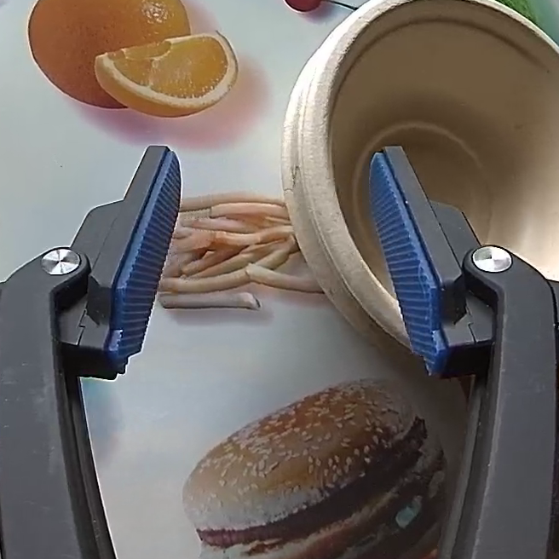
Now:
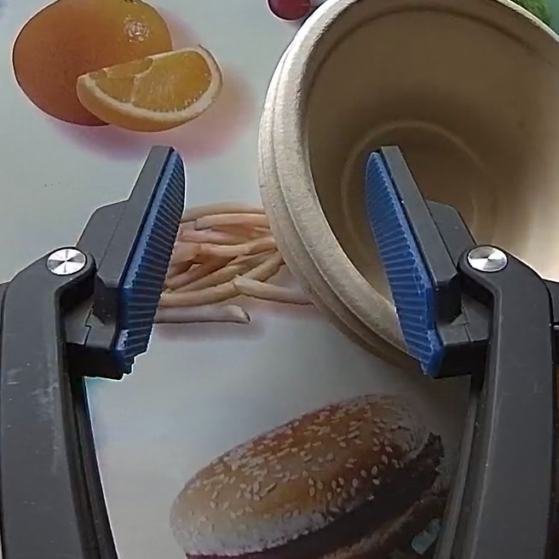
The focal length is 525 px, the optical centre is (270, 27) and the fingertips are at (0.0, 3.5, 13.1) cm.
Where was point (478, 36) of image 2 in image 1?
[490, 48]
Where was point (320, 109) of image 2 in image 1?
[343, 110]
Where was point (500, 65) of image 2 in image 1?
[508, 76]
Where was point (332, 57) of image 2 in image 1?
[359, 62]
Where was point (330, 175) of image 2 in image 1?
[344, 171]
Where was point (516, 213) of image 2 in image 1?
[510, 213]
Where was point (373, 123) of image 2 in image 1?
[385, 123]
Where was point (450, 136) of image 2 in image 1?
[454, 139]
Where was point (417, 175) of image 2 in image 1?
[421, 176]
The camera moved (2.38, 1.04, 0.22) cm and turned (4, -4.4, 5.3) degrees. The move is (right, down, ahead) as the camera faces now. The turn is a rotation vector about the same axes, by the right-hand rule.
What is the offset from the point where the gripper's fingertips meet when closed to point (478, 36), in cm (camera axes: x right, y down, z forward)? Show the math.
Same point in image 1: (490, 48)
Lens distortion: large, but it has little effect on this depth
Without the rotation = (490, 48) rotated by (-4, 4.4, -5.3) degrees = (543, 63)
Disparity in x = 543 - 478 = 65 px
Pixels from centre = 543 - 270 = 273 px
Depth = (focal length * move right - pixels from centre * move ahead) / disparity = (525 * 2.38 - 273 * 0.22) / 65 = (1249.5 - 60.06) / 65 = 1189.44 / 65 = 18.3 cm
Right of the camera ~ 7.7 cm
Down from the camera ~ 0.3 cm
From the fingertips = (right, down, depth) - fingertips = (7.7, 0.3, 18.3) - (0.0, 3.5, 13.1) = (7.7, -3.2, 5.2) cm
Between the fingers? no
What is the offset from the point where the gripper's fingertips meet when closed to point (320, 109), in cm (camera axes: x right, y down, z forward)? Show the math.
Same point in image 1: (343, 110)
Lens distortion: small
Without the rotation = (343, 110) rotated by (-4, 4.4, -5.3) degrees = (395, 140)
Disparity in x = 395 - 320 = 75 px
Pixels from centre = 395 - 270 = 125 px
Depth = (focal length * move right - pixels from centre * move ahead) / disparity = (525 * 2.38 - 125 * 0.22) / 75 = (1249.5 - 27.5) / 75 = 1222 / 75 = 16.3 cm
Right of the camera = (x - centre x) * depth / focal length = (320 - 270) * 16.3 / 525 = 1.6 cm
Down from the camera = (y - centre y) * depth / focal length = (109 - 27) * 16.3 / 525 = 2.5 cm
From the fingertips = (right, down, depth) - fingertips = (1.6, 2.5, 16.3) - (0.0, 3.5, 13.1) = (1.6, -1.0, 3.2) cm
Between the fingers? no
